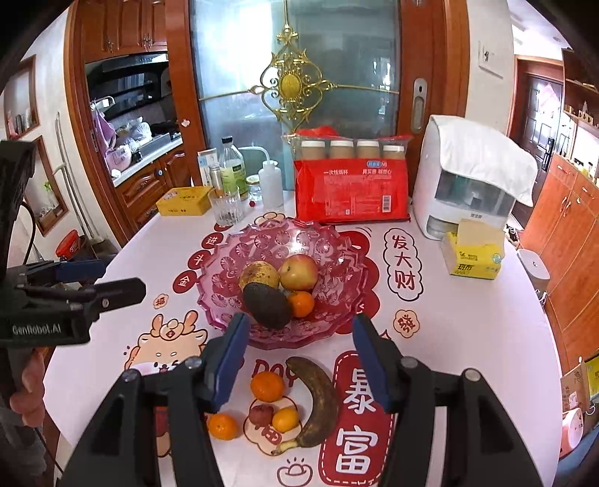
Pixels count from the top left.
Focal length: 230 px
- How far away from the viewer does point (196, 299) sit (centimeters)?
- 40.5 centimeters
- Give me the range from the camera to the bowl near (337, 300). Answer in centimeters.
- 35.7 centimeters
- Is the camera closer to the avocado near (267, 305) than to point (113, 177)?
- yes
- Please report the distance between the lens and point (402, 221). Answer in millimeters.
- 563 millimeters
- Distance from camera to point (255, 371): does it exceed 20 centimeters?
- yes
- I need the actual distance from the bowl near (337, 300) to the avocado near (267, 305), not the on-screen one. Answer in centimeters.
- 11.4 centimeters
